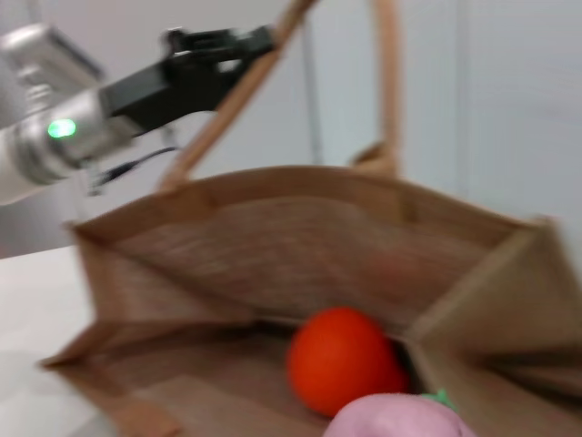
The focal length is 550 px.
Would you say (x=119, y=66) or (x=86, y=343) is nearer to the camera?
(x=86, y=343)

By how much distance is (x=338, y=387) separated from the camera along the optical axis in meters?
0.392

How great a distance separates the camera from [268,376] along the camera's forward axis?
47.2 cm

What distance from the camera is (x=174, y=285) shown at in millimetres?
491

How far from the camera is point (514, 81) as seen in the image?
0.500 meters

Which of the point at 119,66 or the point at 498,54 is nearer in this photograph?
the point at 498,54

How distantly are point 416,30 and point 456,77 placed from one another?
8.4 cm

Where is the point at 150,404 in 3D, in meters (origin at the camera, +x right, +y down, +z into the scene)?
(-0.117, 0.148, 0.444)

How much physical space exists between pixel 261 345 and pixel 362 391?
0.481 ft

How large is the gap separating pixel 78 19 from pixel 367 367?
27.67 inches

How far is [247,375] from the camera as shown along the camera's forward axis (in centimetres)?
47.5

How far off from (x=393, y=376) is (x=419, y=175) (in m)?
0.331

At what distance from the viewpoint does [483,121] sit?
1.809ft

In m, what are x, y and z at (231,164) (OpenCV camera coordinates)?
(-0.107, -0.090, 0.891)

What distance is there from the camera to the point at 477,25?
0.527 metres

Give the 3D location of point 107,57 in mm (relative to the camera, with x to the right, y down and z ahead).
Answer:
(-291, -249, 853)

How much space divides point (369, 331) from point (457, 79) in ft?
0.995

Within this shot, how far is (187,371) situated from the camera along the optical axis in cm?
48.2

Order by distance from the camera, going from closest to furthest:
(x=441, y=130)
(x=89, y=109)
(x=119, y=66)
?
(x=89, y=109), (x=441, y=130), (x=119, y=66)

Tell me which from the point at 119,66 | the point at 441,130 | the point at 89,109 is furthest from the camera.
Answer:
the point at 119,66

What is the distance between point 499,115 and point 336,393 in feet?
1.011

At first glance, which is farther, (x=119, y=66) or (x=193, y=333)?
(x=119, y=66)

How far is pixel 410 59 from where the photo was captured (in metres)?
0.643
